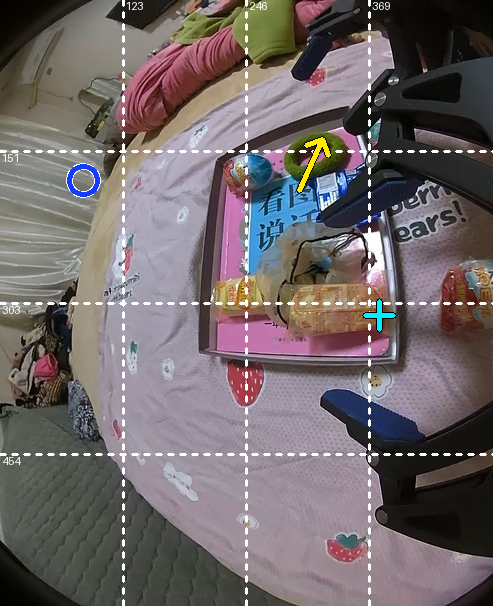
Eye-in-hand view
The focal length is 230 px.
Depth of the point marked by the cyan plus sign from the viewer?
17.4 cm.

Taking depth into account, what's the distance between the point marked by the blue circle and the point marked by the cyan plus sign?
299.0 cm.

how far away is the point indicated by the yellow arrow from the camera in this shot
22.7 cm.

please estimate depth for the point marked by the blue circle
178.5 cm.

